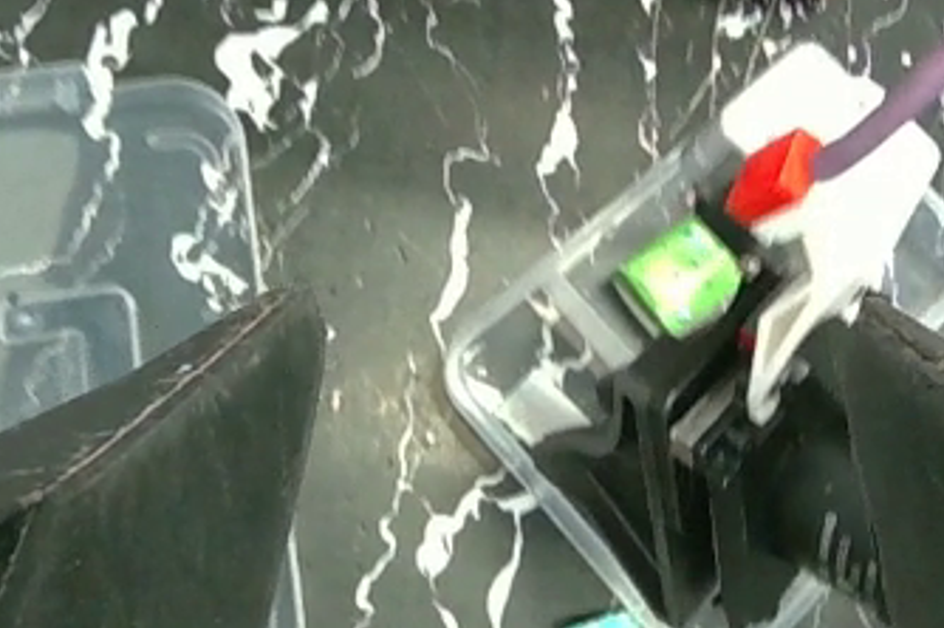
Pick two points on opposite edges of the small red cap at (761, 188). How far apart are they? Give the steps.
Actual size ≈ 2.3 cm
Opposite edges: (728, 211), (815, 153)
Size in pixels = √((815 − 728)² + (211 − 153)²) = 105 px
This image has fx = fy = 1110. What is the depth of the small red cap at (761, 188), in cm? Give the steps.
Depth = focal length × actual size ÷ size in pixels = 1110 × 2.3 ÷ 105 = 24.3 cm
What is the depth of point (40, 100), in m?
0.397
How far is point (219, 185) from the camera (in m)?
0.416
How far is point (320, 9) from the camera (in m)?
0.448
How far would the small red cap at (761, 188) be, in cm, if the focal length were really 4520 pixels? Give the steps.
Depth = focal length × actual size ÷ size in pixels = 4520 × 2.3 ÷ 105 = 99.0 cm
